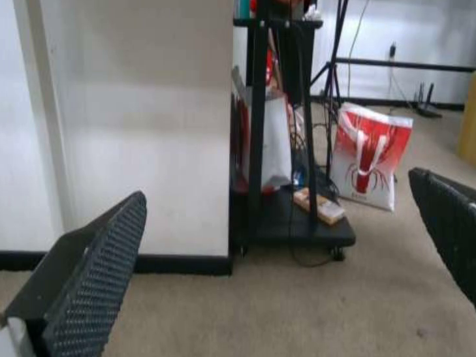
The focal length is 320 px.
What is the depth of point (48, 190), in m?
0.76
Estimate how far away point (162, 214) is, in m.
0.90
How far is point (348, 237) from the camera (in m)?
1.03
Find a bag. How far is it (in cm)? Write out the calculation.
Location: (371, 138)
Edge pixels: (334, 149), (397, 163)
Size in the image = √((397 − 334)² + (163 − 149)²) = 65 px
Physical size ≈ 25.5 cm
Depth = focal length × physical size / size in the image = 320 × 25.5 / 65 = 125.5 cm
